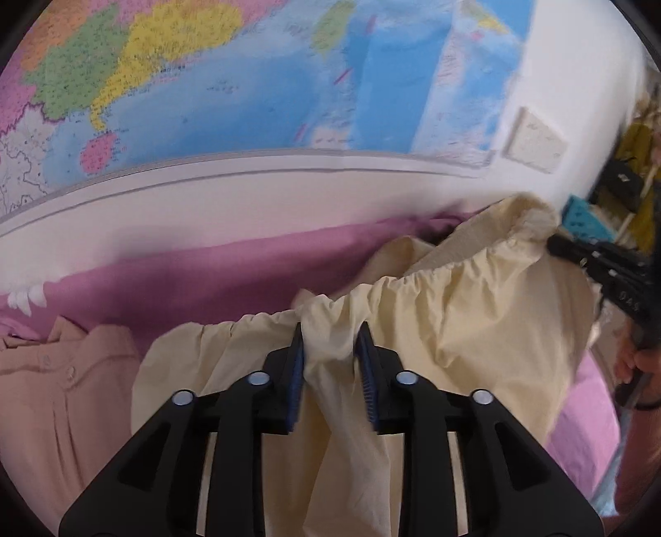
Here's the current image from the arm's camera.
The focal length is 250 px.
Would the spot at (194, 136) be more than 8.1 inches from the camera in this shot? No.
what depth is the spot at (327, 51) at
A rough figure will do. ~5 inches.
distance the spot at (213, 164) and the spot at (194, 136)
A rough figure will do. ~1 inch.
Could you estimate how far the spot at (213, 164) is from the camera? A rough figure will do. ~6 inches.
What is the depth value of the spot at (186, 143)? A rough figure will do. ~6 inches.
What's the depth of the spot at (216, 199) in this frame? A rough figure will do. ~7 inches.
For my depth test, please say which of the spot at (184, 419) and the spot at (199, 112) is the farther object. The spot at (199, 112).
Any idea how far the spot at (327, 51) is from the spot at (216, 199)? A rough figure will do. ~6 inches.
